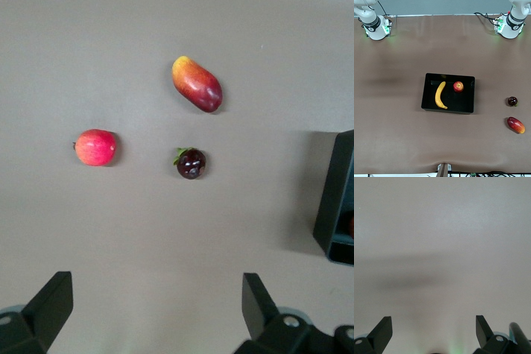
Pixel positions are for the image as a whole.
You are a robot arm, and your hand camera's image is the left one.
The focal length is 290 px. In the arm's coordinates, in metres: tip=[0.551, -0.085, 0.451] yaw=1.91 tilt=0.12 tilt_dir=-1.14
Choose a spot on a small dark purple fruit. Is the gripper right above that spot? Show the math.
Small dark purple fruit: at (191, 164)
Where the gripper would land: (196, 186)
Gap right in the image ≈ -0.005 m
Gap up in the image ≈ 0.049 m
Image right, in the arm's axes = (cos(yaw), sin(yaw)) = (cos(1.91), sin(1.91)) = (-0.333, 0.943)
Image up, in the arm's axes = (-sin(yaw), cos(yaw)) = (-0.943, -0.333)
Move = gap right × image right + gap up × image up = -0.005 × (-0.333, 0.943) + 0.049 × (-0.943, -0.333) = (-0.045, -0.021) m
New position = tip + move = (0.551, -0.085) + (-0.045, -0.021) = (0.506, -0.106) m
Distance to move = √((-0.045)² + (-0.021)²) = 0.050 m
Lined up (within 0.02 m)? 0.050 ≥ 0.02, so no
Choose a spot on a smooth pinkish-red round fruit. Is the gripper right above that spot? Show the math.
Smooth pinkish-red round fruit: at (96, 148)
Where the gripper would land: (196, 186)
Gap right in the image ≈ -0.190 m
Gap up in the image ≈ 0.085 m
Image right, in the arm's axes = (cos(yaw), sin(yaw)) = (cos(1.91), sin(1.91)) = (-0.333, 0.943)
Image up, in the arm's axes = (-sin(yaw), cos(yaw)) = (-0.943, -0.333)
Move = gap right × image right + gap up × image up = -0.190 × (-0.333, 0.943) + 0.085 × (-0.943, -0.333) = (-0.017, -0.207) m
New position = tip + move = (0.551, -0.085) + (-0.017, -0.207) = (0.534, -0.292) m
Distance to move = √((-0.017)² + (-0.207)²) = 0.208 m
Lined up (within 0.02 m)? 0.208 ≥ 0.02, so no
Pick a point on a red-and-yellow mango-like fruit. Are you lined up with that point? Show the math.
Red-and-yellow mango-like fruit: at (197, 83)
Where the gripper would land: (196, 186)
Gap right in the image ≈ 0.007 m
Gap up in the image ≈ 0.198 m
Image right, in the arm's axes = (cos(yaw), sin(yaw)) = (cos(1.91), sin(1.91)) = (-0.333, 0.943)
Image up, in the arm's axes = (-sin(yaw), cos(yaw)) = (-0.943, -0.333)
Move = gap right × image right + gap up × image up = 0.007 × (-0.333, 0.943) + 0.198 × (-0.943, -0.333) = (-0.189, -0.059) m
New position = tip + move = (0.551, -0.085) + (-0.189, -0.059) = (0.362, -0.144) m
Distance to move = √((-0.189)² + (-0.059)²) = 0.198 m
Lined up (within 0.02 m)? 0.198 ≥ 0.02, so no
